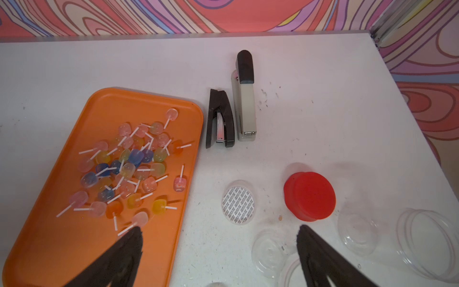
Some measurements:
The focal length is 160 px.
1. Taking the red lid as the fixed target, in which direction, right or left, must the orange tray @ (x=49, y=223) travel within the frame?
right
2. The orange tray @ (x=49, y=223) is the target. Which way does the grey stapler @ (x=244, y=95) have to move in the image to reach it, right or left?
left
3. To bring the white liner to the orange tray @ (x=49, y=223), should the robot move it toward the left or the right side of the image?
left
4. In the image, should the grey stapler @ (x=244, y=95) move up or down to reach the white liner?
down
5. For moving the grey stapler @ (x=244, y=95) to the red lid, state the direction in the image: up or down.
down
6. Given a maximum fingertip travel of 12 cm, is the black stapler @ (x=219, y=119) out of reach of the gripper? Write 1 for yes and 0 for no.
1
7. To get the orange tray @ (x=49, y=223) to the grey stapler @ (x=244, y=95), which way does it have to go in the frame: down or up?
up
